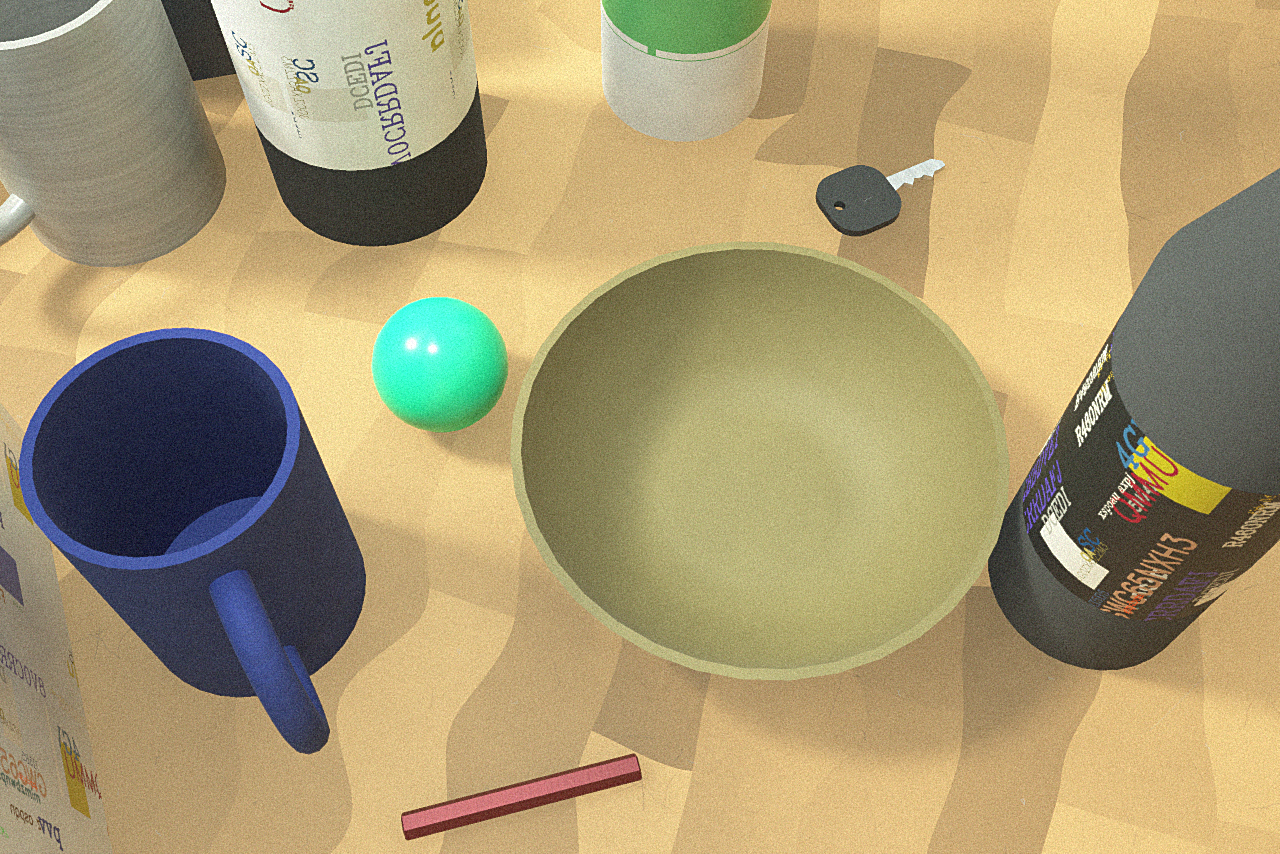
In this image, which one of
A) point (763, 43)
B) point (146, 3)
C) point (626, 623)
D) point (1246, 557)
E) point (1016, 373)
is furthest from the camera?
point (763, 43)

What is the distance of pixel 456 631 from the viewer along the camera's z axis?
384mm

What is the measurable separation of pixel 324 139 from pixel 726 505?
0.554 feet

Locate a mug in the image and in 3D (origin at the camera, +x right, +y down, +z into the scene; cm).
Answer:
[178, 482], at (-13.3, 1.6, 37.8)

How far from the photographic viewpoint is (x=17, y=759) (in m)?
0.304

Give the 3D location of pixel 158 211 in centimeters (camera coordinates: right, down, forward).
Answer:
(-16.0, -7.2, 43.4)

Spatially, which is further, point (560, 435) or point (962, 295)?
point (962, 295)

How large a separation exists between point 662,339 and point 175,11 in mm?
214

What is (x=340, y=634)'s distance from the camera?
376 millimetres

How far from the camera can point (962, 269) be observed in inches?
17.77

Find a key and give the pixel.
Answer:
(868, 196)

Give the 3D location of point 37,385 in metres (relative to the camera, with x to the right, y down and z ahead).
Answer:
(-0.196, -0.013, 0.424)

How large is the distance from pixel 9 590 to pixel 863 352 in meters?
0.253

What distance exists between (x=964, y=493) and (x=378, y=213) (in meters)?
0.212

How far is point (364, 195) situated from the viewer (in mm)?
429

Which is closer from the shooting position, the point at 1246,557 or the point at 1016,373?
the point at 1246,557

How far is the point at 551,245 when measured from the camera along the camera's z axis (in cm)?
45.4

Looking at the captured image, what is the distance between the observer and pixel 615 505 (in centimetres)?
39.8

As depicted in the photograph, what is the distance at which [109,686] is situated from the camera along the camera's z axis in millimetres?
375
